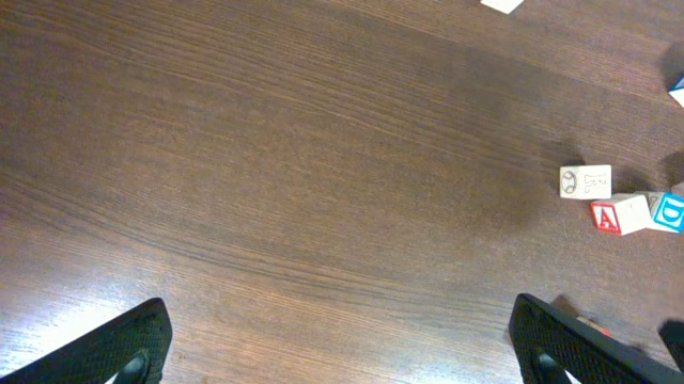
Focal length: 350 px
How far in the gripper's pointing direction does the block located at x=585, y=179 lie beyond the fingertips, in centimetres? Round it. about 22 cm
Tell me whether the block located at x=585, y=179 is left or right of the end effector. right
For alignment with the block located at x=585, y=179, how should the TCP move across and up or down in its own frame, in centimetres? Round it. right 22 cm and down 6 cm
